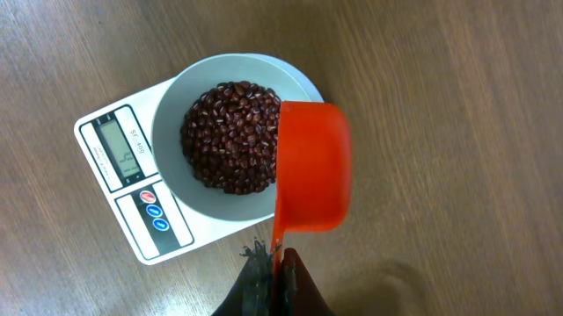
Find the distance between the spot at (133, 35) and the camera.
27.1 cm
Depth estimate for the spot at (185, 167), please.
23.5 cm
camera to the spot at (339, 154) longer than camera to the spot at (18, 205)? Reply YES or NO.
NO
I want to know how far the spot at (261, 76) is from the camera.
22.5 cm
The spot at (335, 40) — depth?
28.7 cm
